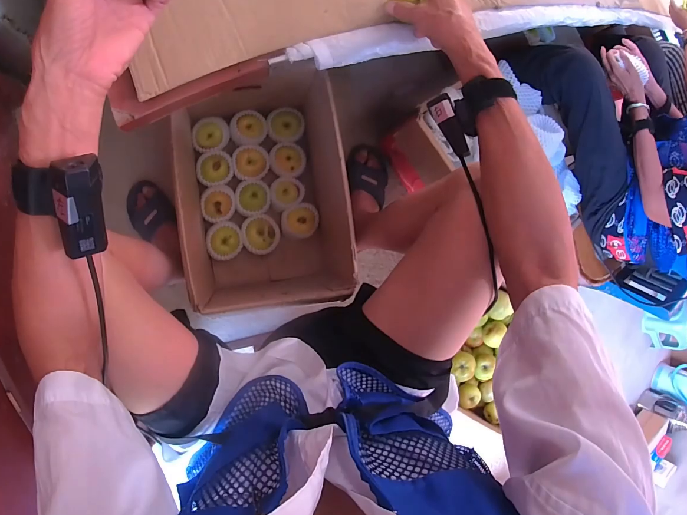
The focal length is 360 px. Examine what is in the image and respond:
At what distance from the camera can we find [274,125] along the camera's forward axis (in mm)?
728

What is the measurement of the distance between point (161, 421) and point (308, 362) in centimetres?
21.3

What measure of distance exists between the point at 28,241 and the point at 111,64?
14.1 cm

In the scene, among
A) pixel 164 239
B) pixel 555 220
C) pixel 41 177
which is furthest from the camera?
pixel 164 239

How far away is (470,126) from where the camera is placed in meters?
0.348

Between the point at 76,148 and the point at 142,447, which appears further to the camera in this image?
the point at 142,447

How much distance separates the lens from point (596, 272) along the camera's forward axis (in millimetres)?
724

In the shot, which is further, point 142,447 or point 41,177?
point 142,447

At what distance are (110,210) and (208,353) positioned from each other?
54.8 cm

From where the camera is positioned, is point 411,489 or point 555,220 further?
point 555,220

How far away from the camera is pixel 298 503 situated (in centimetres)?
16.0

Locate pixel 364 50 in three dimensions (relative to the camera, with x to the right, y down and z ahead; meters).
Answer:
(0.034, -0.256, 0.397)

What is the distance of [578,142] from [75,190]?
76.8cm

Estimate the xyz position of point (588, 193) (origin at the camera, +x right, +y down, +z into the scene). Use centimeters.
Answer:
(51.3, -12.4, 61.6)

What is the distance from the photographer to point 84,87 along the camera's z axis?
17.1 centimetres

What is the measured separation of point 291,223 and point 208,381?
41.7 cm

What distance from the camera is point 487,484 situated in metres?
0.218

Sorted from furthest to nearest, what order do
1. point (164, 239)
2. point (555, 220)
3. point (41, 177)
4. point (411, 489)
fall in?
point (164, 239) > point (555, 220) > point (411, 489) > point (41, 177)

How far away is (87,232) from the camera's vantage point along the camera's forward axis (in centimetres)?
18.8

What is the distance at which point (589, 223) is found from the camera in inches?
25.71

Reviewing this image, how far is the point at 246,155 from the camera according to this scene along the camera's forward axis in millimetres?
708

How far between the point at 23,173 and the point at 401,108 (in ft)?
2.541

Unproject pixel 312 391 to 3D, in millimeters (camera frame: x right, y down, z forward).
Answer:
(-35, 166, 429)
